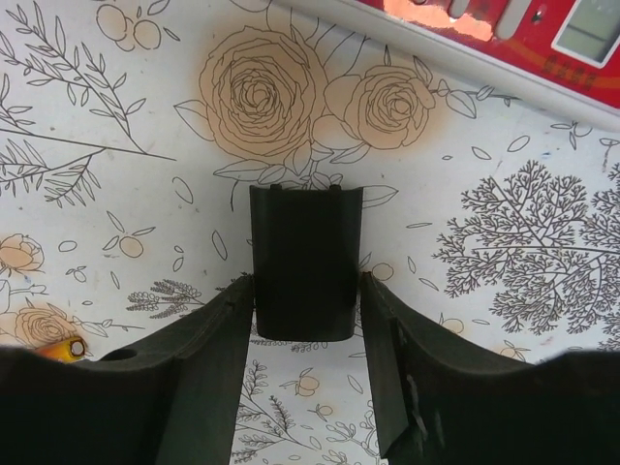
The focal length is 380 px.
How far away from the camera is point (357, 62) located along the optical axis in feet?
0.38

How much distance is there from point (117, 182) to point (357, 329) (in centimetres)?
11.0

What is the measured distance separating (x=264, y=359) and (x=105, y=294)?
2.90 inches

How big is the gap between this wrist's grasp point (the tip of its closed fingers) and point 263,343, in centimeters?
3.9

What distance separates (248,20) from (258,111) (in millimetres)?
26

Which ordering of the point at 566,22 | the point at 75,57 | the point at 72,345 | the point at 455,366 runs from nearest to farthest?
the point at 455,366
the point at 566,22
the point at 75,57
the point at 72,345

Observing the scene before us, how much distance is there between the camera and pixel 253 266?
146 mm

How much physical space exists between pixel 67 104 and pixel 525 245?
168 mm

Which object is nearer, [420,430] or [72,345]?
[420,430]

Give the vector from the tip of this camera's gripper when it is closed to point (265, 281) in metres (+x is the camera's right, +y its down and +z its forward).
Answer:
(-0.015, -0.002, -0.007)

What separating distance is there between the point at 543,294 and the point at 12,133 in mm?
205

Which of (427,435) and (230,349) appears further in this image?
(230,349)

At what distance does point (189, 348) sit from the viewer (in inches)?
3.13

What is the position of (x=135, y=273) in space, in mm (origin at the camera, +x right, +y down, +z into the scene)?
(-71, 15, 153)

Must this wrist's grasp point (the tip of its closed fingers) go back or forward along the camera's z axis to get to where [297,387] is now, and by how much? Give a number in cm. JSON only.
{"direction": "forward", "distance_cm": 3.1}

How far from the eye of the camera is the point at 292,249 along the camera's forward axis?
0.448ft

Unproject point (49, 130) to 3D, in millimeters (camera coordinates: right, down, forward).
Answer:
(-88, -36, 127)

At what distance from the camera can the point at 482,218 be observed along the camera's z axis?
137 mm

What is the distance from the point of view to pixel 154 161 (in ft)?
0.43

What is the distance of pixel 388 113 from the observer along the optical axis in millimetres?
122

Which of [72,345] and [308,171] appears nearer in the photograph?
[308,171]

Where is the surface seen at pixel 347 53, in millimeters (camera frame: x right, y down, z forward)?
(11, -55, 114)

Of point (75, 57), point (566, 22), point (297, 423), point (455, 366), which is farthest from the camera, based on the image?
point (297, 423)

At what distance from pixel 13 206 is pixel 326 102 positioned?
0.12 meters

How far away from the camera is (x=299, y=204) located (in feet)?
0.43

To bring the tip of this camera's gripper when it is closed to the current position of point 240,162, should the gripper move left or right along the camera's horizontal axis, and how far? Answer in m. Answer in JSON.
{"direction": "left", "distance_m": 0.022}

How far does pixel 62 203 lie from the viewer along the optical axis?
0.14 metres
